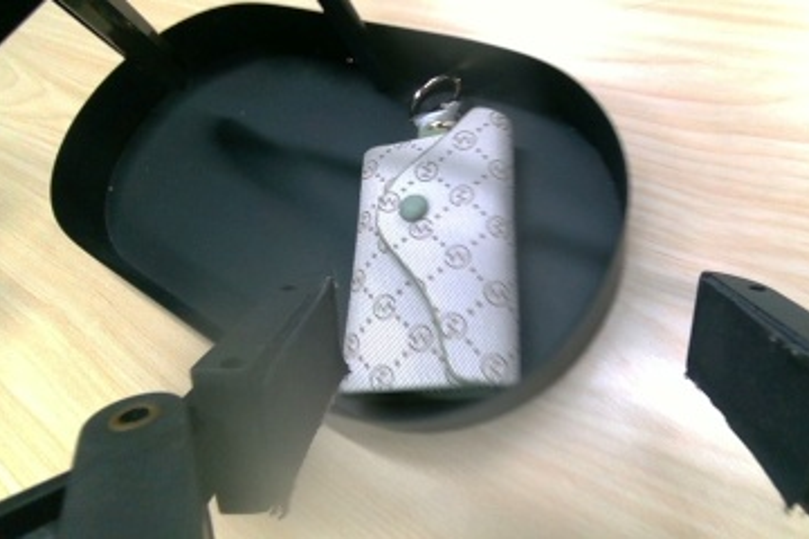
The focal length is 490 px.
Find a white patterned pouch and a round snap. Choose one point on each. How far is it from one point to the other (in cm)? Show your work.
White patterned pouch: pixel (434, 286), depth: about 16.2 cm
Round snap: pixel (414, 207), depth: about 17.2 cm
Gap in the image plane: about 2.8 cm
Depth gap = 17.2 - 16.2 = 1.0 cm
Total distance = sqrt(gap in the image plane^2 + depth gap^2) = sqrt(2.8^2 + 1.0^2) = 3.0 cm
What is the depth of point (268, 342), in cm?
7.2
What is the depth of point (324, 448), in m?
0.176
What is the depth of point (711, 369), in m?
0.094
